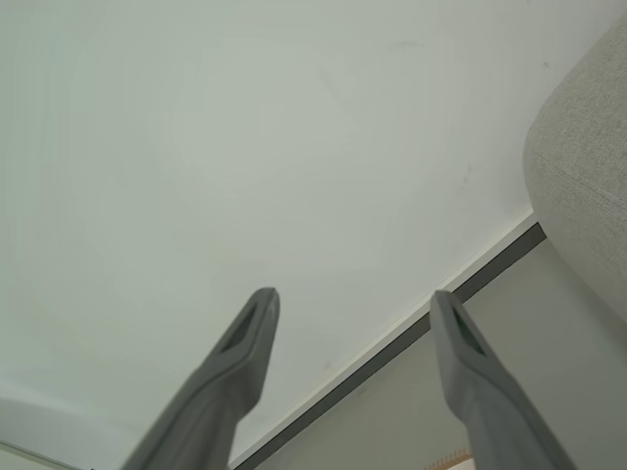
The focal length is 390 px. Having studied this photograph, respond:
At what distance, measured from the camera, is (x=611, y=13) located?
517mm

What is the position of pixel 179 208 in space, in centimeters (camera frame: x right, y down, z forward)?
(-22.5, -4.2, 69.0)

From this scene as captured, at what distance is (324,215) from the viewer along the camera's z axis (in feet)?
2.244

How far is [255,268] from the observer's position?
2.433 ft

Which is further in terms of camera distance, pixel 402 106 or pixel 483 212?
pixel 483 212

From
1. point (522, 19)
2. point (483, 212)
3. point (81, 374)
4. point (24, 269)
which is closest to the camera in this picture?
point (522, 19)

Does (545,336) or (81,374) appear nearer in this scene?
(545,336)

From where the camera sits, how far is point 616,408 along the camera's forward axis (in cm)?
42.3

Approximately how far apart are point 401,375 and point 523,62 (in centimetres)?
61.5

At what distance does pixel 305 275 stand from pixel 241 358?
0.662 meters

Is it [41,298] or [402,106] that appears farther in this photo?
[41,298]

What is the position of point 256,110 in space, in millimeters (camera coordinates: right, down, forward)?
(-83, -184, 610)

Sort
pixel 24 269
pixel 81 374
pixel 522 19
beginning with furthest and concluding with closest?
pixel 81 374
pixel 24 269
pixel 522 19

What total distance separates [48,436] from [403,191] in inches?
42.42

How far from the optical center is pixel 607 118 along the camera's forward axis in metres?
0.267

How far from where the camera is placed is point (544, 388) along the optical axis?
20.40 inches

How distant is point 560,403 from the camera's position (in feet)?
1.587

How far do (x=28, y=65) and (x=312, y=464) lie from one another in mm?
898

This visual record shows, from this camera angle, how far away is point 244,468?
3.367ft

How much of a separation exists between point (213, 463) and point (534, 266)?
736 mm

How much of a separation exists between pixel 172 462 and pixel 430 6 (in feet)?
2.010

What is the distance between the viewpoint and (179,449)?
6.6 cm

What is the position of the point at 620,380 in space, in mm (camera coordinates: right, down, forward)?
(402, 189, 439)
